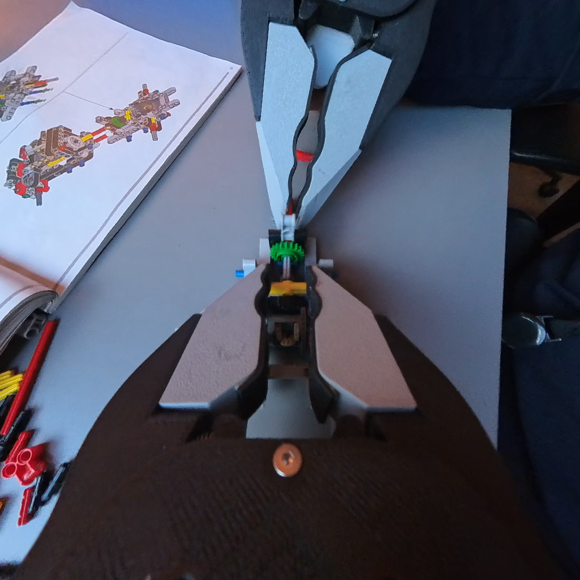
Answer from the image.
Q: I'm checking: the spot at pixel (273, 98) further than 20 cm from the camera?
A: No.
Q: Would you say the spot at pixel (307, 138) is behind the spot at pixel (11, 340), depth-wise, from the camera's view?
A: Yes.
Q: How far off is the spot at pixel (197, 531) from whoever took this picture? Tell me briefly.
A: 4.1 cm, roughly.
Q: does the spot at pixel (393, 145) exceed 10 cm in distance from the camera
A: Yes.
